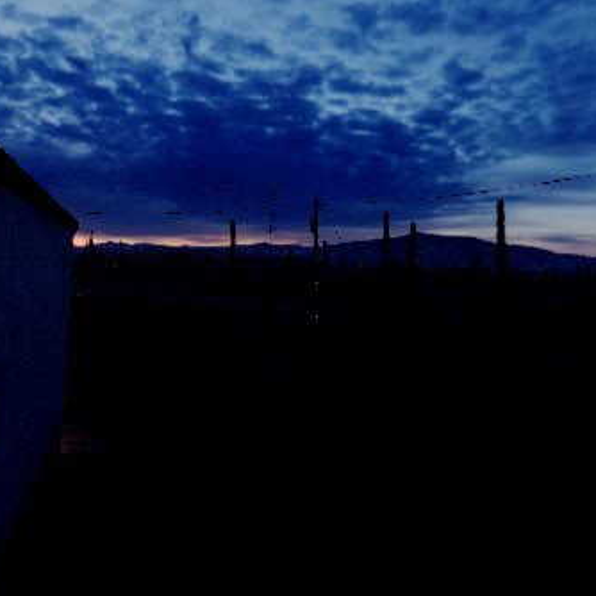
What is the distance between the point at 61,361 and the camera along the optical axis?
37.2 ft

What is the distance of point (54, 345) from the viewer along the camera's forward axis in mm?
9979

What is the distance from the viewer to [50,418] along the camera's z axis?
1023cm

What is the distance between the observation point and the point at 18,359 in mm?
6613

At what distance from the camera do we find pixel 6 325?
5741 millimetres

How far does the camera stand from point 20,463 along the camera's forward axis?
24.0 ft
